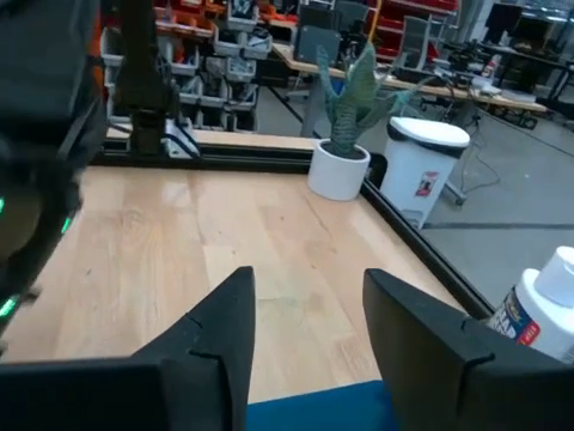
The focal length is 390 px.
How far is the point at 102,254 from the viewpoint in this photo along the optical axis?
43.1 cm

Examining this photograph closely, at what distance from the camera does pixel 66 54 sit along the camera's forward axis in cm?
20.3

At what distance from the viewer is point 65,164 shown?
8.41 inches

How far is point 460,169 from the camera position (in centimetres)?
352.6

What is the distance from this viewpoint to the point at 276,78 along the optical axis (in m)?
4.14

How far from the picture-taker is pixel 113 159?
60.3 cm

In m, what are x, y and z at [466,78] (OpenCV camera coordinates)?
(1.202, -0.915, 2.604)

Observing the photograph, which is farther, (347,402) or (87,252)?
(87,252)

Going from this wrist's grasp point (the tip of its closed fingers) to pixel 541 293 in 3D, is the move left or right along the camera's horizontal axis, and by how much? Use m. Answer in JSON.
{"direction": "right", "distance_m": 0.158}

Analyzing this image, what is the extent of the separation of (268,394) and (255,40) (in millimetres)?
2097

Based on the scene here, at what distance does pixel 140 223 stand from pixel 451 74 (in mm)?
2703

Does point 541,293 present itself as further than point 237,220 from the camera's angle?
No

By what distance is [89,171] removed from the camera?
0.58m

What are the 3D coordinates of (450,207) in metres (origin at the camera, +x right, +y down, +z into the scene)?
(1.161, -0.055, 2.779)

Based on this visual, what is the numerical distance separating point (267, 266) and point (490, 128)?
5.25 metres

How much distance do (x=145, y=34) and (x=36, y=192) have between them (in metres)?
0.35

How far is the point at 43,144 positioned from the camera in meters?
0.20

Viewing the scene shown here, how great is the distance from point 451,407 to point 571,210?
385.5 centimetres

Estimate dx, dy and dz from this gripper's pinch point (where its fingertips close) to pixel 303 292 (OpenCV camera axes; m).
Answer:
(0.010, 0.069, 0.334)

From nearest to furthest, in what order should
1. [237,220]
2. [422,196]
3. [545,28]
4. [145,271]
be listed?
[145,271], [237,220], [422,196], [545,28]

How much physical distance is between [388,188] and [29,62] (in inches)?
86.28

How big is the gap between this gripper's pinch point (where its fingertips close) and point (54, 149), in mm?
172

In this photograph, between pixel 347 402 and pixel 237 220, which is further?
pixel 237 220

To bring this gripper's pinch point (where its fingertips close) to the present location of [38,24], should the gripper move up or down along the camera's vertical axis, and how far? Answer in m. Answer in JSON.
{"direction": "up", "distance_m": 0.121}

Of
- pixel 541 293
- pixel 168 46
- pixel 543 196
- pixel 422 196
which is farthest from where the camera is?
pixel 543 196

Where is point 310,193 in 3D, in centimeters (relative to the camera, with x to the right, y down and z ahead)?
(3.9, -3.7, 66.2)

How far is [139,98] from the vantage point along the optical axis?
1.853ft
